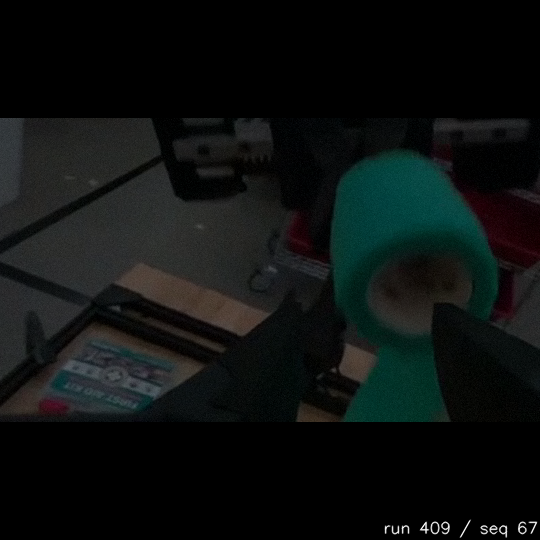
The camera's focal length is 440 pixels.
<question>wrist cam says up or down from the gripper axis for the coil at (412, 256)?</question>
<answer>Camera frame says up.</answer>
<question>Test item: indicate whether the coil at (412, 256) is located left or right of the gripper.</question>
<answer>I'd say right.</answer>
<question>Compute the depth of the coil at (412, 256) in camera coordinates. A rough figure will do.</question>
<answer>It's 12 centimeters away.</answer>
